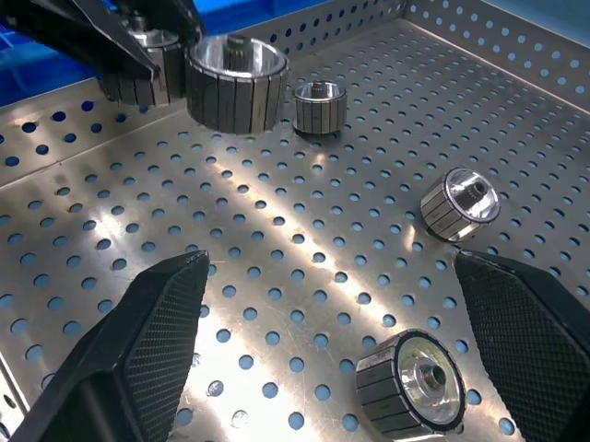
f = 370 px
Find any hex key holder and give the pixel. hex key holder not visible
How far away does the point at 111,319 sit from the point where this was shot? 6.5 centimetres
